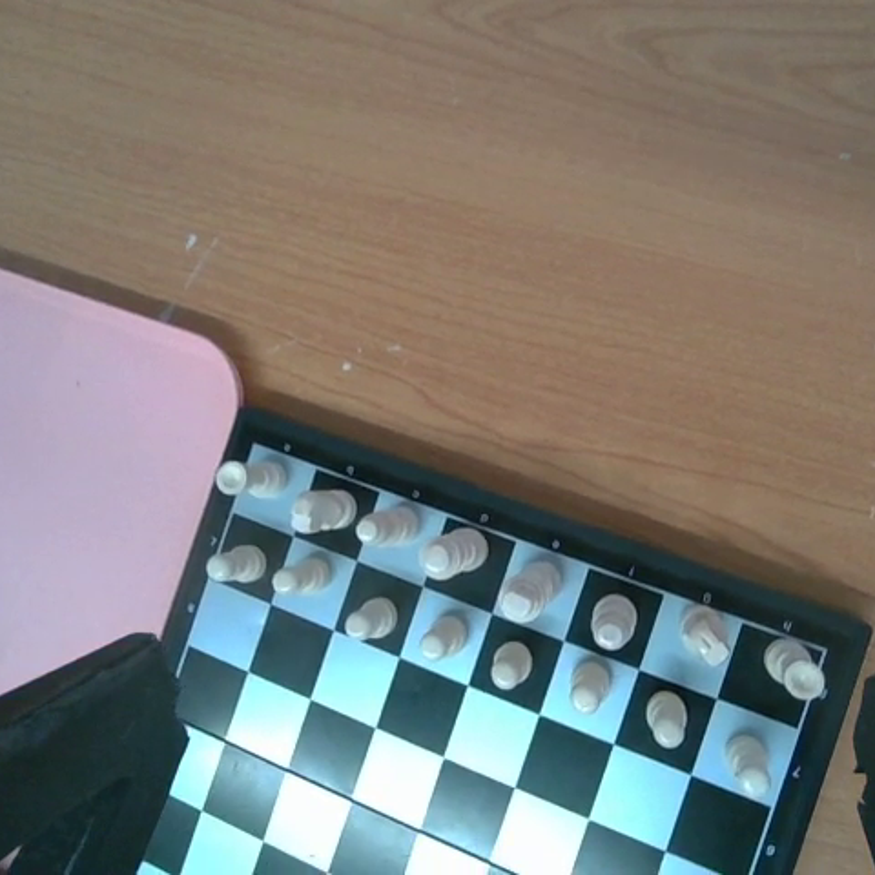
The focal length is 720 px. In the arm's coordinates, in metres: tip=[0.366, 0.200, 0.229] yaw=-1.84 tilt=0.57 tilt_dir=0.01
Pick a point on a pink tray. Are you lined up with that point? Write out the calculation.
Pink tray: pixel (82, 414)
Going straight down, the gripper lands at: (610, 568)
Gap right in the picture ≈ -0.261 m
Gap up in the picture ≈ 0.068 m
Picture right, in the arm's axes = (cos(yaw), sin(yaw)) = (cos(-1.84), sin(-1.84)) = (-0.266, -0.964)
Picture up, in the arm's axes = (-sin(yaw), cos(yaw)) = (0.964, -0.266)
Move = gap right · picture right + gap up · picture up = -0.261 · (-0.266, -0.964) + 0.068 · (0.964, -0.266) = (0.135, 0.234) m
Goal = tip + move = (0.366, 0.200) + (0.135, 0.234) = (0.501, 0.434) m
Length of the move = √(0.135² + 0.234²) = 0.270 m
Lined up (within 0.02 m)? 0.270 ≥ 0.02, so no
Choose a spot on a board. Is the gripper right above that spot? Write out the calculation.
Board: pixel (345, 757)
Going straight down, the gripper lands at: (610, 568)
Gap right in the picture ≈ -0.112 m
Gap up in the picture ≈ -0.083 m
Picture right, in the arm's axes = (cos(yaw), sin(yaw)) = (cos(-1.84), sin(-1.84)) = (-0.266, -0.964)
Picture up, in the arm's axes = (-sin(yaw), cos(yaw)) = (0.964, -0.266)
Move = gap right · picture right + gap up · picture up = -0.112 · (-0.266, -0.964) + (-0.083) · (0.964, -0.266) = (-0.050, 0.130) m
Goal = tip + move = (0.366, 0.200) + (-0.050, 0.130) = (0.316, 0.330) m
Length of the move = √((-0.050)² + 0.130²) = 0.139 m
Lined up (within 0.02 m)? 0.139 ≥ 0.02, so no
